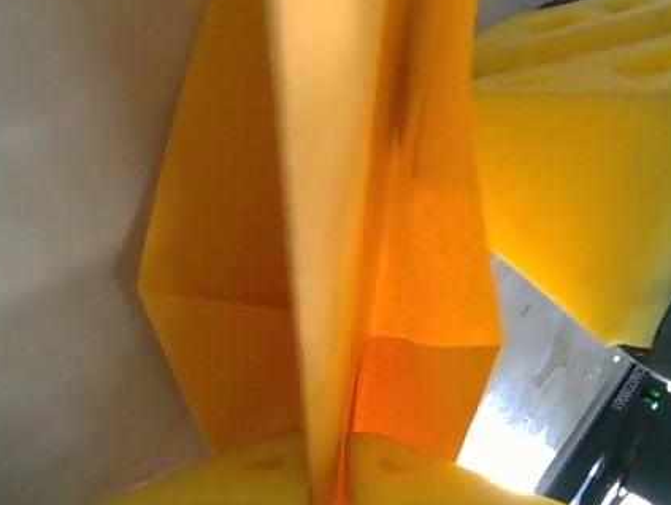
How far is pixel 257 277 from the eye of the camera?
0.079 meters

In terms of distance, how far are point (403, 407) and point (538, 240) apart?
0.105 ft

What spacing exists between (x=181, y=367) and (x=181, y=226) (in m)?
0.020

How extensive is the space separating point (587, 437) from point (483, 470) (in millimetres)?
139

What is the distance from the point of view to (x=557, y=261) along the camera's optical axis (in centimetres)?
8.4

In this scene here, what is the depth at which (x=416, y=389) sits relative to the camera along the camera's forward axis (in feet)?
0.306

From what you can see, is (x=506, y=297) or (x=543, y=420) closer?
(x=506, y=297)

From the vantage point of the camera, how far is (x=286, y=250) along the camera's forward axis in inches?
3.02

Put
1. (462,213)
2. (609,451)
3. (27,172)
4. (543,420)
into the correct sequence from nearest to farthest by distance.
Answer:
(27,172), (462,213), (543,420), (609,451)

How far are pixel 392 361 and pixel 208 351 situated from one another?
0.027m

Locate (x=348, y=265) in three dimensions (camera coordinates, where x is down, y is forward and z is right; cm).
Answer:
(0.2, 7.6, 0.2)

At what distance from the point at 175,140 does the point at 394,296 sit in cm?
3.7

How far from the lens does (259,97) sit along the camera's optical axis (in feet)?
0.244

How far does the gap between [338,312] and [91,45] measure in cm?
4.0

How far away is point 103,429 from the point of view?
0.260 feet

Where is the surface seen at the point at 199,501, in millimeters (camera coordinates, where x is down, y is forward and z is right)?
(28, 71, -15)

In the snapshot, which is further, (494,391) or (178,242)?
(494,391)

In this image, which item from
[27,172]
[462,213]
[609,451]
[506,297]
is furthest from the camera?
[609,451]

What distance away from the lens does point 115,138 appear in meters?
0.067

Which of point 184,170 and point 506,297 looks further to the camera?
point 506,297

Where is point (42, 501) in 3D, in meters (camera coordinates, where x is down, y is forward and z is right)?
(0.030, 0.075, -0.036)

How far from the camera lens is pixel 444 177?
82mm

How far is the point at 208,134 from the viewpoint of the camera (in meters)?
0.073
